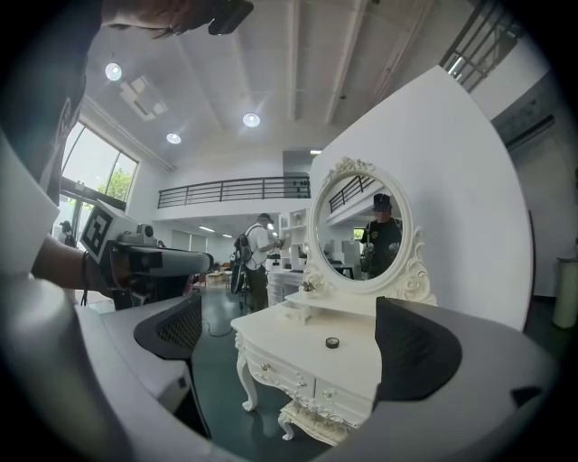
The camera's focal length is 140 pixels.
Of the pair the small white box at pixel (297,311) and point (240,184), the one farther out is point (240,184).
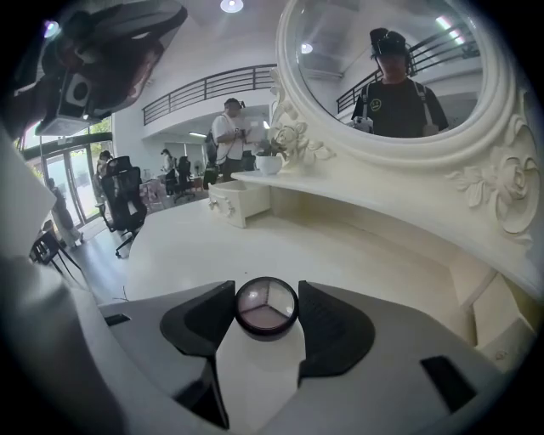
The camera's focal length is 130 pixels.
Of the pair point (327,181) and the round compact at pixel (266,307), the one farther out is point (327,181).
